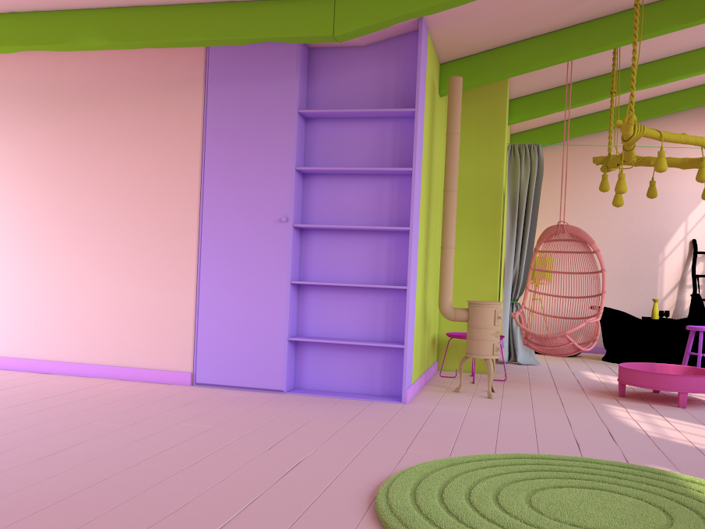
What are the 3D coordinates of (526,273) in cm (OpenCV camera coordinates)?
(221, 11, 876)

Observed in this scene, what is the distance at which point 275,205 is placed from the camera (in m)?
5.73

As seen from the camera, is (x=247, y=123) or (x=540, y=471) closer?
(x=540, y=471)

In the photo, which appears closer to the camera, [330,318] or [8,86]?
[330,318]

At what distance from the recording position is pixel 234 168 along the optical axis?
583 centimetres

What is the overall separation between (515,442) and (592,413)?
1.43 meters

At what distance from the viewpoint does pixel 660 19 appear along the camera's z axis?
20.5 feet

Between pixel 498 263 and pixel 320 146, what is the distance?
8.58 ft

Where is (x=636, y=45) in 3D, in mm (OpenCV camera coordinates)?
(2294, -1770, 5644)

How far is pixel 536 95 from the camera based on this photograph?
8.45 meters

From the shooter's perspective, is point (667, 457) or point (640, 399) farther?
point (640, 399)

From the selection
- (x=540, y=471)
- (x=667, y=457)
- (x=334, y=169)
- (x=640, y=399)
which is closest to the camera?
(x=540, y=471)

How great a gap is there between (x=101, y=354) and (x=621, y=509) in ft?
15.2

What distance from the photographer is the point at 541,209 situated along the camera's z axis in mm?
10537

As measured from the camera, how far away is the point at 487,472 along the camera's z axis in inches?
134

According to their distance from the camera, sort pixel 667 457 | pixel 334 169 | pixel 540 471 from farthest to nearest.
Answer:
pixel 334 169, pixel 667 457, pixel 540 471

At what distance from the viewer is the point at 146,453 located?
368 cm

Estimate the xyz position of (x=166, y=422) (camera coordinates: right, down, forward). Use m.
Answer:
(-1.20, 1.02, 4.44)

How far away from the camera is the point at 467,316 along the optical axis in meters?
6.10

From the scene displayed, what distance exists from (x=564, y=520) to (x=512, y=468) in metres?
0.74

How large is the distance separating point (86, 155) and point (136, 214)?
2.40 ft

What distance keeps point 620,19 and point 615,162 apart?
1.28 metres

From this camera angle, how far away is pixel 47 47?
17.7 feet
